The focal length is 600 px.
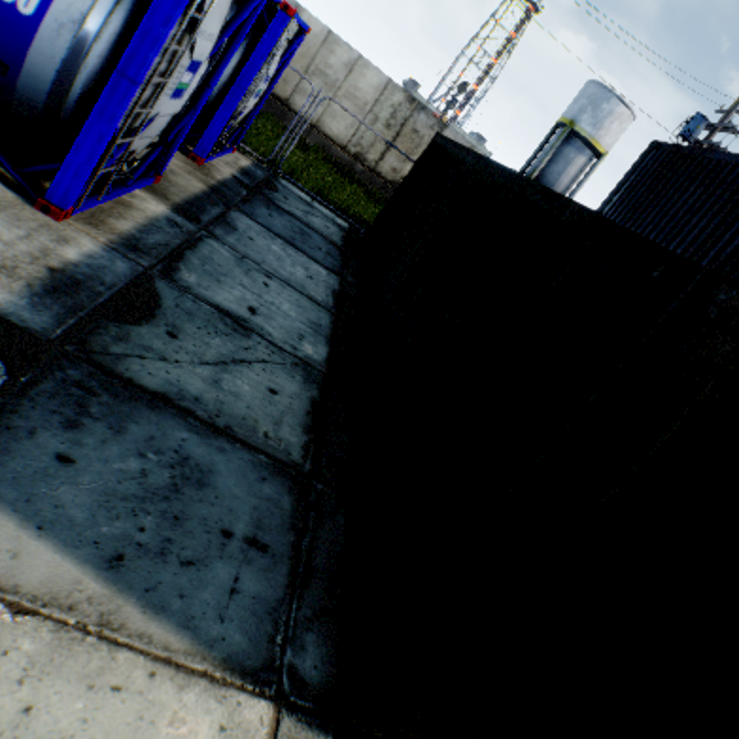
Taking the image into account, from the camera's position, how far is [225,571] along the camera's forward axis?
3819 mm

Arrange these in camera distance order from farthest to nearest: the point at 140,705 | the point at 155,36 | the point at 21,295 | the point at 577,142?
the point at 577,142, the point at 155,36, the point at 21,295, the point at 140,705

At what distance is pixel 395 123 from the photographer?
839 inches

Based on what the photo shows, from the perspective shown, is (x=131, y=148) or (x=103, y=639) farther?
(x=131, y=148)

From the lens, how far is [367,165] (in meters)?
21.9

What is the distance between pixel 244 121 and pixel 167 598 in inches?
436

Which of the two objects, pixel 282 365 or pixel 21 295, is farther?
pixel 282 365

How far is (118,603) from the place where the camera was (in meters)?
3.27

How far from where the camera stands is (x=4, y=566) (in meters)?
3.12

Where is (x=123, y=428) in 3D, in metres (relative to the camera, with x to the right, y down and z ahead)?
(-1.59, 0.37, 4.34)

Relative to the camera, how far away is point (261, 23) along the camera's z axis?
10173 millimetres

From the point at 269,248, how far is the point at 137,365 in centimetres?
480

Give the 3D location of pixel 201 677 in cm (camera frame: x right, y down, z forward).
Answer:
(-79, 149, 319)

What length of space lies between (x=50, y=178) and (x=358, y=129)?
16.3m

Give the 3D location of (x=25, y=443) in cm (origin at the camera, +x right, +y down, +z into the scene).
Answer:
(-190, 40, 378)

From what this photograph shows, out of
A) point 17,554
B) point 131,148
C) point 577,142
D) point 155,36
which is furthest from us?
point 577,142

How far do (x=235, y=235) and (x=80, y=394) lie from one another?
5057mm

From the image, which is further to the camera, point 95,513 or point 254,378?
point 254,378

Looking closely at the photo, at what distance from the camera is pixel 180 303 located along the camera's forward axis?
627 cm

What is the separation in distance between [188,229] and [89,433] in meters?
4.51

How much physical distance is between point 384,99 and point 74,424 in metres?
19.7

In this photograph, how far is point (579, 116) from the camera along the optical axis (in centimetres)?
3741

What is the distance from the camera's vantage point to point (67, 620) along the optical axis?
3066 millimetres
